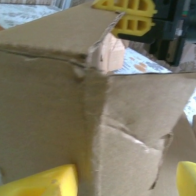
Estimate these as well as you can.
### In the wrist-mounted camera's picture, how far above or below the tool's aim does the box at [34, 94] appear?
1: up 0.038 metres
2: down 0.038 metres
1: up 0.038 metres

### Estimate the distance from the camera to the box at [34, 94].
1: 0.142 metres
2: 0.047 metres
3: 0.082 metres
3: 0.082 metres

### Sideways adjustment for the box at [34, 94]?
1: left 0.038 metres
2: right 0.038 metres
1: left 0.038 metres

